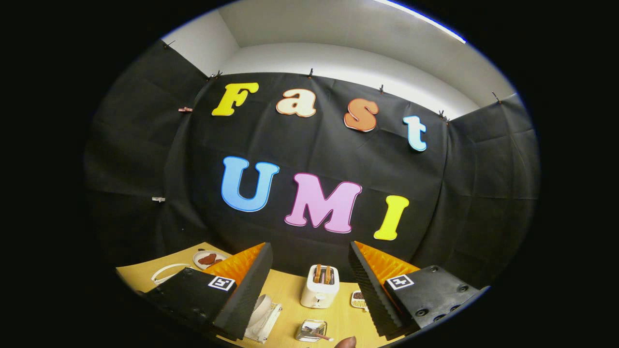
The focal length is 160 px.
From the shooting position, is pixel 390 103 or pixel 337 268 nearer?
pixel 337 268

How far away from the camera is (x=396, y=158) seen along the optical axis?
2.698 feet

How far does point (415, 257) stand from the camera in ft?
2.53

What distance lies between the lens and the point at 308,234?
2.492ft

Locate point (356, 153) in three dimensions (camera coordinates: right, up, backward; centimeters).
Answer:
(22.8, 16.2, -81.7)

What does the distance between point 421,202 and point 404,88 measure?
1.01m

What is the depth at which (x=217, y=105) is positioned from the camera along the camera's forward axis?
0.84 m

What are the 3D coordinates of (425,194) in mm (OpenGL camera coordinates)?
(697, -101, -805)

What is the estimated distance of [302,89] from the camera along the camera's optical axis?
2.830 feet

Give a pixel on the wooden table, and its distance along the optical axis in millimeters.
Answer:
[290, 289], 533 millimeters

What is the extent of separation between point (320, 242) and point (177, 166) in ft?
3.45

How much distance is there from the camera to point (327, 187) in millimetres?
791

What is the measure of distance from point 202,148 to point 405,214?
1311 millimetres

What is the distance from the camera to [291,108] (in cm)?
84.8

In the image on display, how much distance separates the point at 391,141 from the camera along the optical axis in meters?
0.83

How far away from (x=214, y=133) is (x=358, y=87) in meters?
1.01

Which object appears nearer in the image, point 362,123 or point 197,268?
point 197,268
